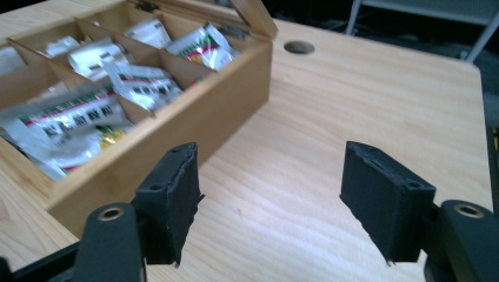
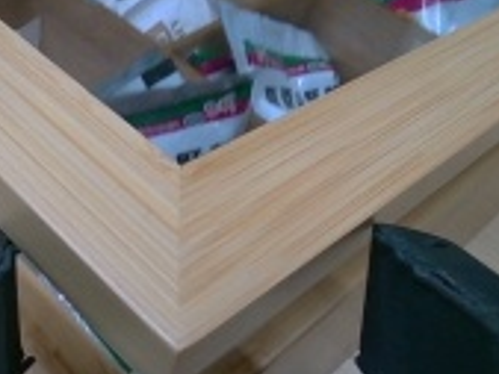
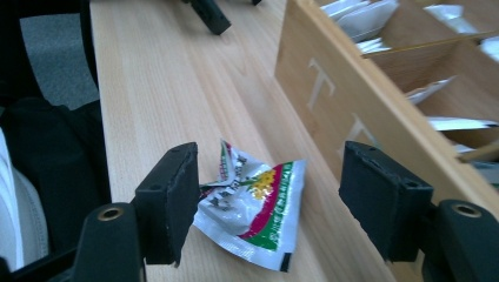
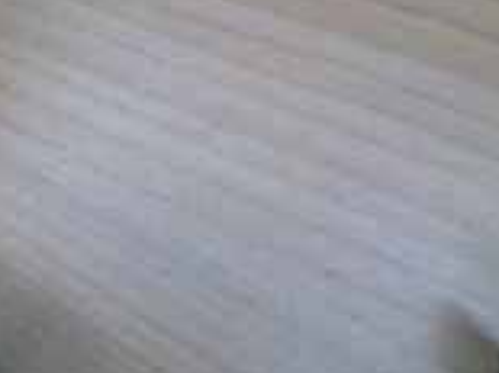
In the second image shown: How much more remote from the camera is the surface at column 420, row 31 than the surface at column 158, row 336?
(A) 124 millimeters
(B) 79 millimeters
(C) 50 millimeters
(A) 124 millimeters

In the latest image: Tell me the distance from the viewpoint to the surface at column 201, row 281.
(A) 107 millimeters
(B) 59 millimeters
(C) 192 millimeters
(A) 107 millimeters

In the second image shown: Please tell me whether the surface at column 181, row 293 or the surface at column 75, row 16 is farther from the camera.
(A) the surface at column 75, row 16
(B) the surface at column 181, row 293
(A) the surface at column 75, row 16

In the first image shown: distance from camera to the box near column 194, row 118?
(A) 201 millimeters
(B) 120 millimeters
(A) 201 millimeters

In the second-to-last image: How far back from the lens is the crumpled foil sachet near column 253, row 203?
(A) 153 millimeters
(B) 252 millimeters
(A) 153 millimeters

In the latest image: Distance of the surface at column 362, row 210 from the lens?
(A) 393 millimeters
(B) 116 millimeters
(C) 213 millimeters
(B) 116 millimeters

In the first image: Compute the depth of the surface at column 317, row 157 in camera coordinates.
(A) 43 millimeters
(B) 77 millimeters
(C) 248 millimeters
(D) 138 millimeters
(C) 248 millimeters

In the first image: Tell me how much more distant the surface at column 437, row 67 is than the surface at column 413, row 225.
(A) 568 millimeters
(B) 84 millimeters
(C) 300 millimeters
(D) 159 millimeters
(C) 300 millimeters

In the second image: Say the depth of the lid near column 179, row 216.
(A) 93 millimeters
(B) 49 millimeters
(A) 93 millimeters

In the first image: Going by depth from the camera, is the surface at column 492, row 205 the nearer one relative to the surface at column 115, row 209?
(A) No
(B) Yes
(A) No

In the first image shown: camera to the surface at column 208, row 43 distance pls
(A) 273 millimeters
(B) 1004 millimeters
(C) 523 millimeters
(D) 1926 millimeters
(A) 273 millimeters

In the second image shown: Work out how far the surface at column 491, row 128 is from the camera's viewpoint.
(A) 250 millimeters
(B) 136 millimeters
(B) 136 millimeters

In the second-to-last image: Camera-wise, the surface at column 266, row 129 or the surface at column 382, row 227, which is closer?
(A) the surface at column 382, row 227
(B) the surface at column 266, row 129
(A) the surface at column 382, row 227

